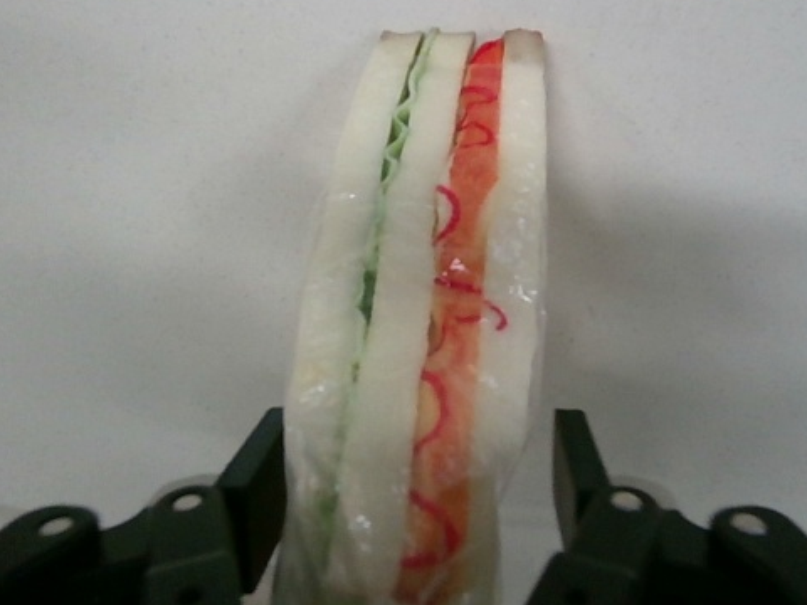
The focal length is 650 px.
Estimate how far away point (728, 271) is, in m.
0.200
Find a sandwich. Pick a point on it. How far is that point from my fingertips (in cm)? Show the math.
Where the fingertips would meet: pixel (430, 434), depth ≈ 16.3 cm
Sandwich: pixel (422, 335), depth ≈ 12.3 cm
Ahead = object depth - fingertip depth = 12.3 - 16.3 = -4.0 cm
Right of the fingertips ≈ 0.2 cm
Down from the fingertips ≈ -3.2 cm
Straight-line distance = √(ahead² + right² + down²) = √((-4.0)² + 0.2² + (-3.2)²) = 5.1 cm
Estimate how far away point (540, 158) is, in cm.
14.1
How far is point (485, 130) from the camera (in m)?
0.145
